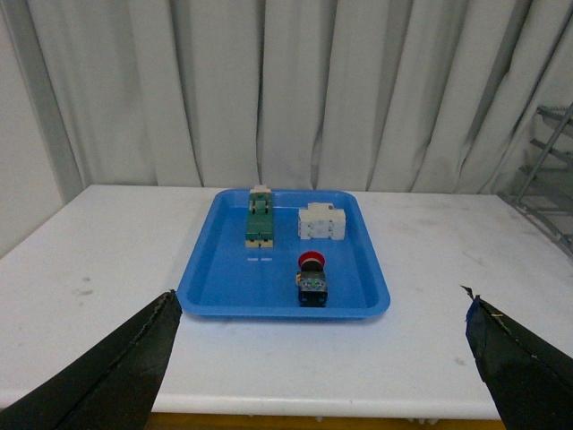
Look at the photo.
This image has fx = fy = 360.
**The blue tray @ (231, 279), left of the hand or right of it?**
For alignment with the blue tray @ (231, 279), the direction of travel is left.

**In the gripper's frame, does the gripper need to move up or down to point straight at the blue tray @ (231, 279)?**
For pointing at the blue tray @ (231, 279), the required vertical shift in the gripper's own frame is down.

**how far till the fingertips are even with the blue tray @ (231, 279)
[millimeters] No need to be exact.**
The blue tray @ (231, 279) lies ahead of the gripper tips, along the gripper axis, by 316 mm.

